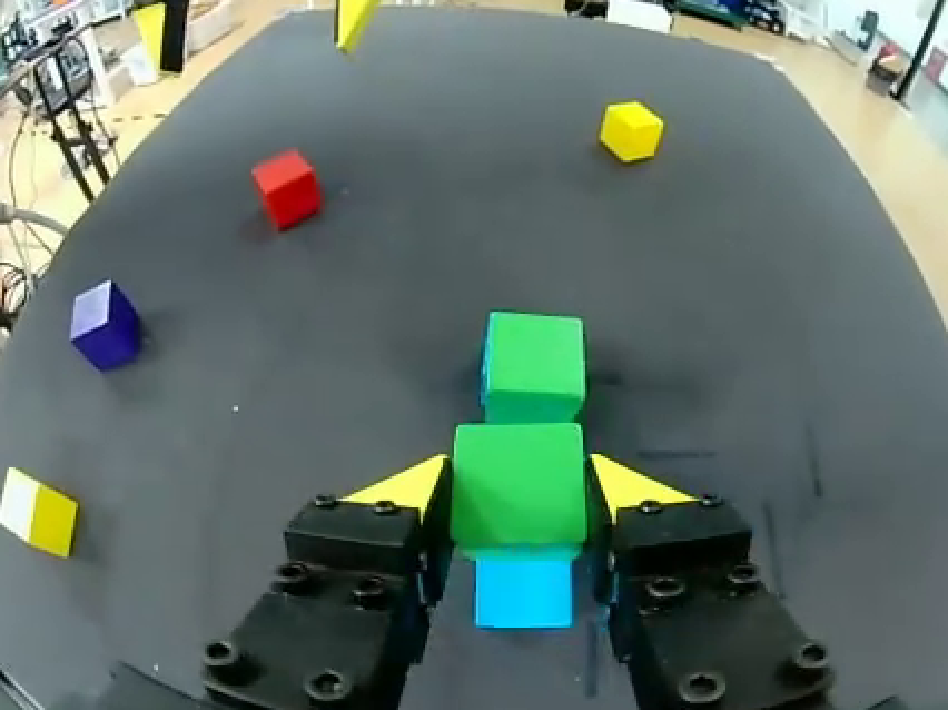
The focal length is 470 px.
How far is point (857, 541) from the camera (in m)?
0.163
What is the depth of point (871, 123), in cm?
241.4
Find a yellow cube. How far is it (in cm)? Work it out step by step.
Location: (633, 130)
Edge pixels: (601, 132), (662, 132)
Size in the image = 662 - 601 = 61 px
Actual size: about 4.3 cm
Distance = focal length * actual size / size in the image = 470 * 4.3 / 61 = 33.1 cm
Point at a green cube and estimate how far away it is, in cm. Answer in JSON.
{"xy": [517, 475], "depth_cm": 9.8}
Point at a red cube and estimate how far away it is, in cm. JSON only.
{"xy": [285, 179], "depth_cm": 23.1}
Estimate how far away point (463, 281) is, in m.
0.237
